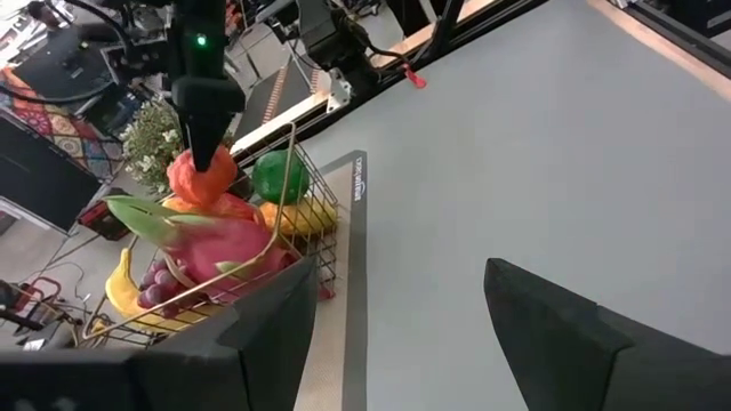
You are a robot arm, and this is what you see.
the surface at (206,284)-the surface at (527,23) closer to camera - the surface at (206,284)
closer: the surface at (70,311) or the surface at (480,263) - the surface at (480,263)
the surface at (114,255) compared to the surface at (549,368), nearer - the surface at (549,368)
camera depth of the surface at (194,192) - 41.9 centimetres
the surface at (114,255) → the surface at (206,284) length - 368.0 centimetres
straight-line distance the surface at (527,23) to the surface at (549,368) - 58.8 centimetres
